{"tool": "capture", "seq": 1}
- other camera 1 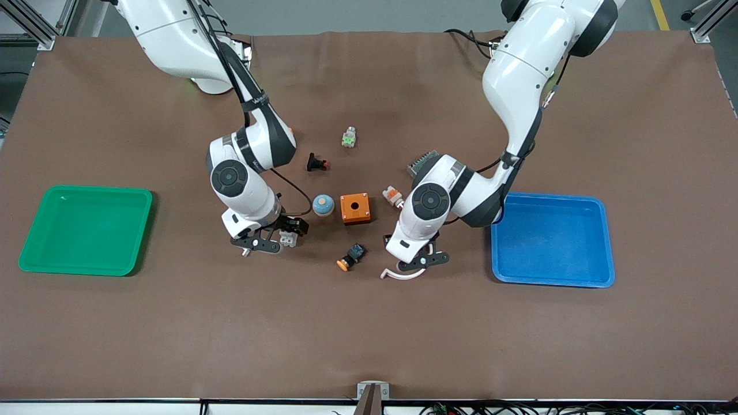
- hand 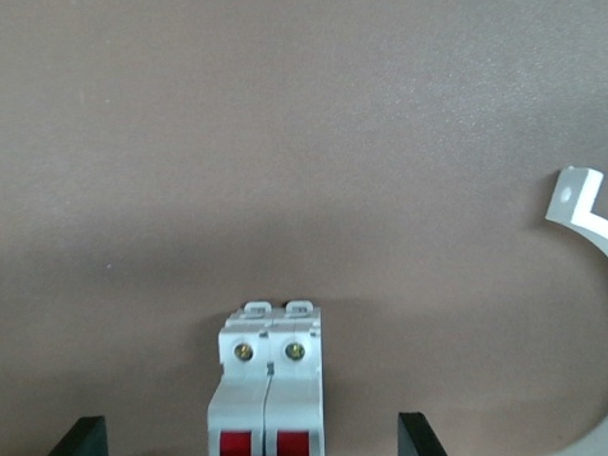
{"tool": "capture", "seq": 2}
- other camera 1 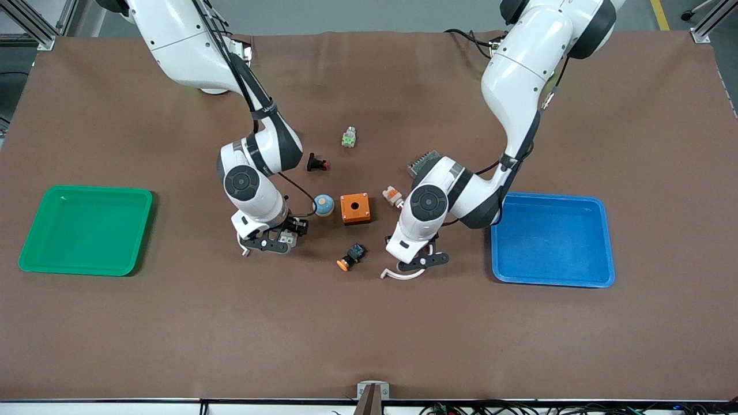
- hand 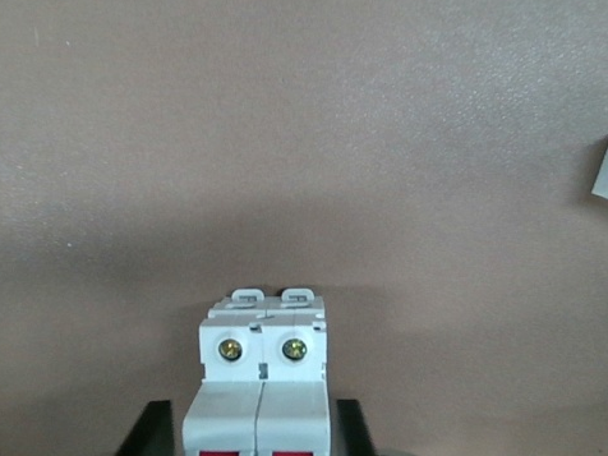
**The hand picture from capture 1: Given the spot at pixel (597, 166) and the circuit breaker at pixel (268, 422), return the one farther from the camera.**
The spot at pixel (597, 166).

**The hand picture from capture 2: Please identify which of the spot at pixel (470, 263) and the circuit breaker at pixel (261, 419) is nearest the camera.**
The circuit breaker at pixel (261, 419).

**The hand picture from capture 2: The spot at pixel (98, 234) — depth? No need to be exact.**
175 mm.

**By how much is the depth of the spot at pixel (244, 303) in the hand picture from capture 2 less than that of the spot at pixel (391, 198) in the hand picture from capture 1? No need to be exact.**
44 mm.

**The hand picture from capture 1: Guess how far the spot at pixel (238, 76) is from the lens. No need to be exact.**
202 mm.

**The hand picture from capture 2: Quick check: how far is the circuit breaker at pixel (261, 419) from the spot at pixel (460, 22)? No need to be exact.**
138 mm.

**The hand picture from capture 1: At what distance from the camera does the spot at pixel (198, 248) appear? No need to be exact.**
210 mm.

